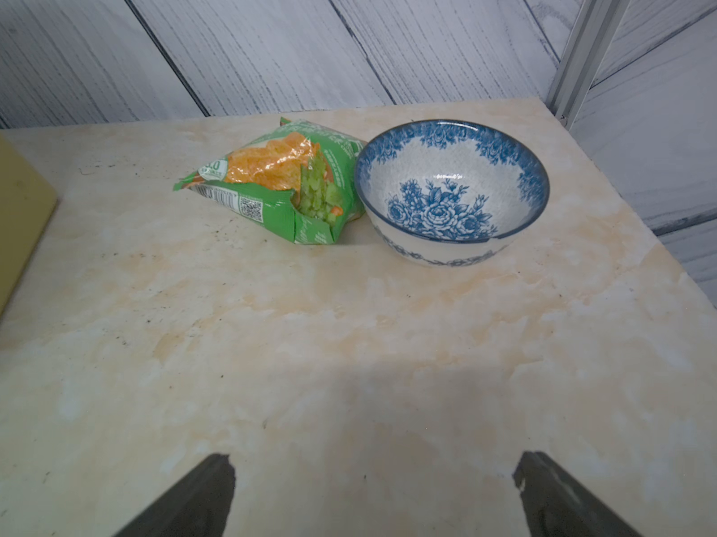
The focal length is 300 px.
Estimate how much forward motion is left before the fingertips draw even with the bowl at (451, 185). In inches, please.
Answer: about 6.9 in
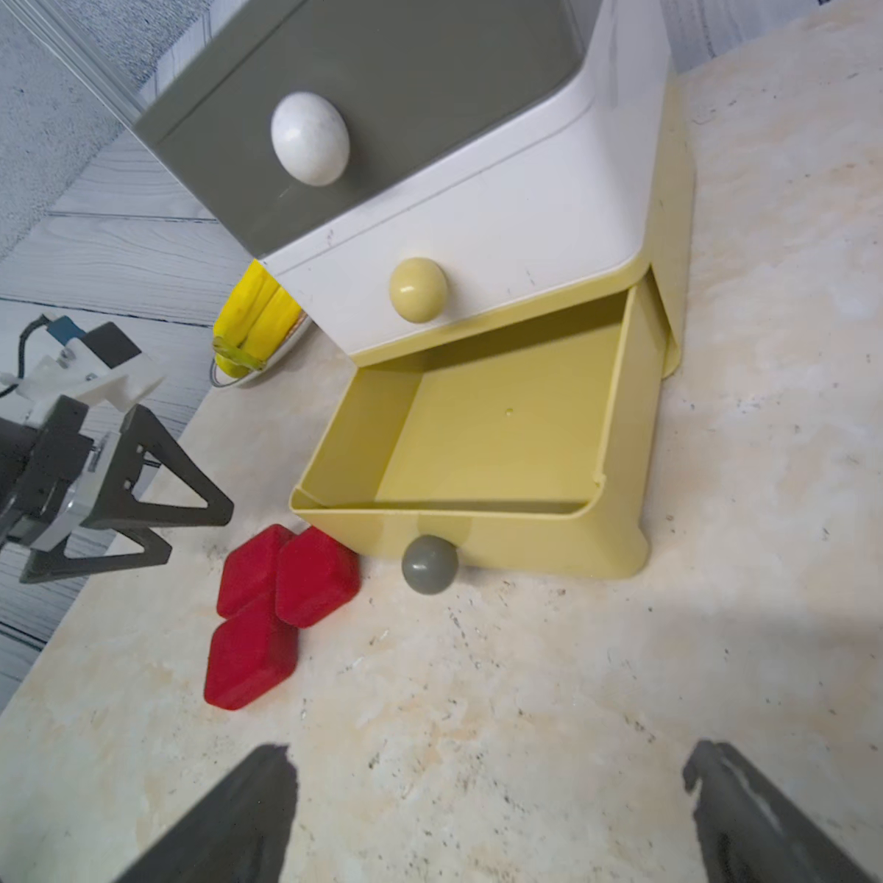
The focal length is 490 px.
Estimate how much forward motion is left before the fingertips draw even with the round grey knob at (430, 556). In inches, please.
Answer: about 5.3 in
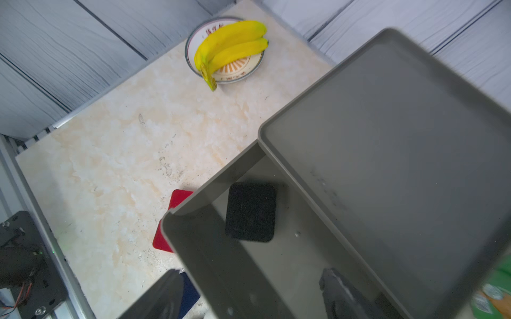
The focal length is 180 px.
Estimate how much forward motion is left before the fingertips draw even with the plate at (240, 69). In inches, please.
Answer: about 16.7 in
